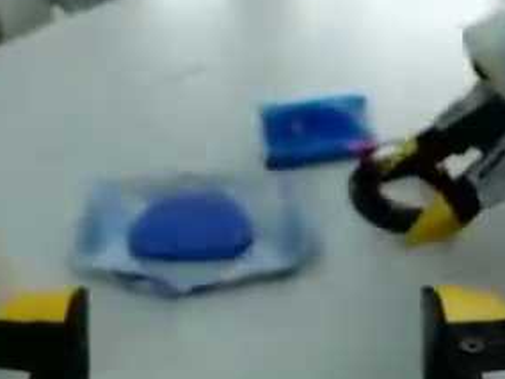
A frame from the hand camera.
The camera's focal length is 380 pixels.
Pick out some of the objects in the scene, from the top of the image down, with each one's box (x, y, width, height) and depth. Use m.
1. blue tissue packet: [260, 94, 115, 75]; 0.419 m
2. blue tissue packet: [71, 173, 247, 124]; 0.309 m

